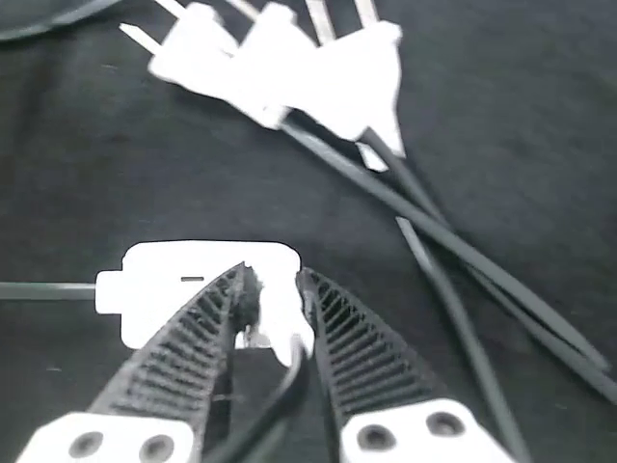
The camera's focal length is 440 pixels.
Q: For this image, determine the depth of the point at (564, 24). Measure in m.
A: Roughly 0.140 metres.
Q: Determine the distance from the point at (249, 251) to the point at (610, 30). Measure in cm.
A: Roughly 13.6 centimetres.
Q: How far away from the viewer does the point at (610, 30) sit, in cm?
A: Roughly 13.9 centimetres.
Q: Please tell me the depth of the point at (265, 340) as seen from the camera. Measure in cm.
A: Roughly 12.5 centimetres.
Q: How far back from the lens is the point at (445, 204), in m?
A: Roughly 0.149 metres.
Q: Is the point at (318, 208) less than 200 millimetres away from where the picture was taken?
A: Yes.
